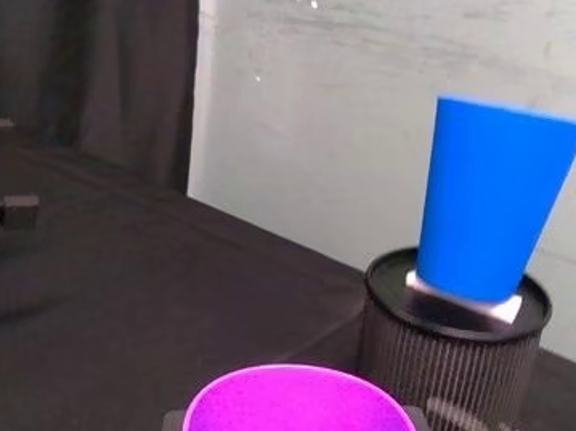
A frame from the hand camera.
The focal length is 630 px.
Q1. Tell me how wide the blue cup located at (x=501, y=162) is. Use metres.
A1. Approximately 0.050m.

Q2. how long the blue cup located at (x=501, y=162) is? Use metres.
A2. Somewhere around 0.083m.

